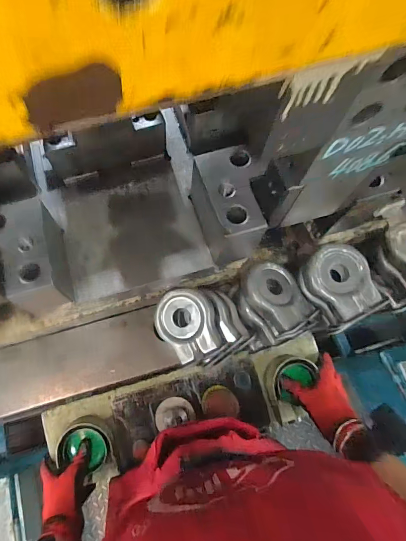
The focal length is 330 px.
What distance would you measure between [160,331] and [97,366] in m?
0.141

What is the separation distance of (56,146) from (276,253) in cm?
42.2

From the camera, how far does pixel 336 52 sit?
147 millimetres

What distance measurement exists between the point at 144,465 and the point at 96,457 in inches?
5.62

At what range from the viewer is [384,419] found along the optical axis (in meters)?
0.522

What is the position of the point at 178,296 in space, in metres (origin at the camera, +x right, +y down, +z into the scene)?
(-0.047, 0.043, 0.550)

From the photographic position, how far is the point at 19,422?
89.3 centimetres

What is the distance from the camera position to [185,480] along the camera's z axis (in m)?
0.322

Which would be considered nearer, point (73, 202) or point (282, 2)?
point (282, 2)

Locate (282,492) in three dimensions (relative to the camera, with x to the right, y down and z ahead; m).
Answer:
(0.055, 0.164, 0.265)

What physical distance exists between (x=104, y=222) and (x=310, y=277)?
1.146ft

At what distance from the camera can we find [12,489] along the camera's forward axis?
2.697 ft

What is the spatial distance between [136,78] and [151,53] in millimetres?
10

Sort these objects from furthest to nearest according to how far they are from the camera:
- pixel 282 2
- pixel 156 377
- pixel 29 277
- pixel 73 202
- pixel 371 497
pixel 156 377
pixel 73 202
pixel 29 277
pixel 371 497
pixel 282 2

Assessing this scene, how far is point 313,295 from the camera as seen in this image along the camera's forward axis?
1.911ft

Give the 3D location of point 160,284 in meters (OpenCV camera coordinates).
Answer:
(-0.072, 0.022, 0.516)

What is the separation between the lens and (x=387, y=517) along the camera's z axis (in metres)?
0.250

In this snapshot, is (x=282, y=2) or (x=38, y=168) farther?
(x=38, y=168)

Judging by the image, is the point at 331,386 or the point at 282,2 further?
the point at 331,386

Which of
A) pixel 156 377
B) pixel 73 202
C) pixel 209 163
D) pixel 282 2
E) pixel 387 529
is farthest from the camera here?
pixel 156 377

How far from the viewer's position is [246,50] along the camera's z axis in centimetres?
12.8

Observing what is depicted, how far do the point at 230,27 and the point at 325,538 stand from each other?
11.15 inches

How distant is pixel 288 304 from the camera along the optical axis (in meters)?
0.570
